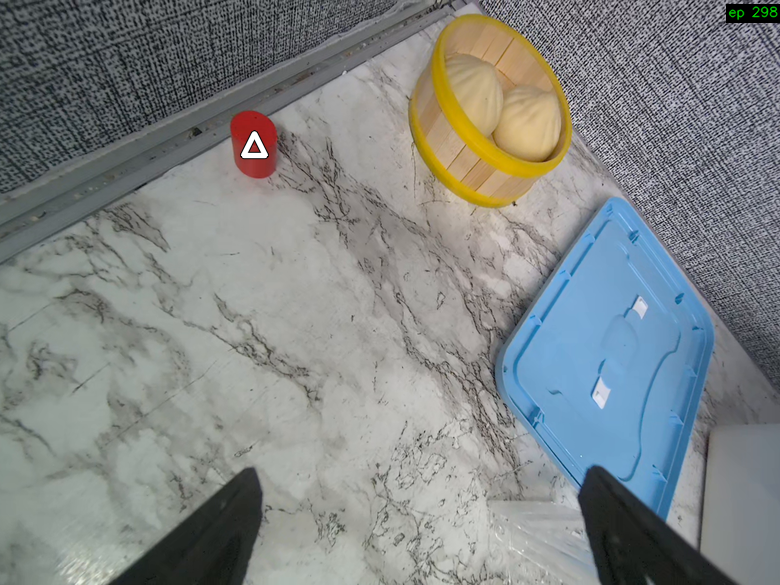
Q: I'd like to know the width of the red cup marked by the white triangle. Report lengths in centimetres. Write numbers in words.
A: Three centimetres
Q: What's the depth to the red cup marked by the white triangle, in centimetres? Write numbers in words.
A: Twenty-three centimetres
